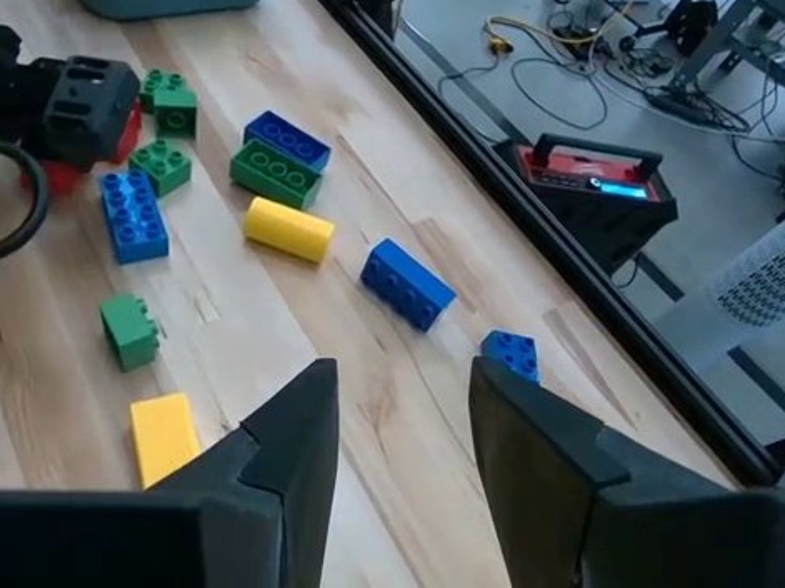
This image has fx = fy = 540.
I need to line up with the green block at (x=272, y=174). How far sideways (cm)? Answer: left: 6.9 cm
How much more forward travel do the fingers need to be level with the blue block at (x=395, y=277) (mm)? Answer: roughly 257 mm
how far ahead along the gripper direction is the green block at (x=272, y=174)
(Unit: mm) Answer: roughly 317 mm
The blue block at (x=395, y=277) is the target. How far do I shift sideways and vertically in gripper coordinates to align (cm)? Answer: right: 2.1 cm, down: 6.7 cm
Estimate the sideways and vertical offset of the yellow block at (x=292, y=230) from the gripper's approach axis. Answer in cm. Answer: left: 5.0 cm, down: 3.8 cm
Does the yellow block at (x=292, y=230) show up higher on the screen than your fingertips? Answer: yes
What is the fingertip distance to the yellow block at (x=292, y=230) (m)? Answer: roughly 0.281 m
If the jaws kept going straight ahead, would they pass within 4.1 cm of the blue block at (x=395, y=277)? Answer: no
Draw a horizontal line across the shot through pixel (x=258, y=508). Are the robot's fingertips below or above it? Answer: above
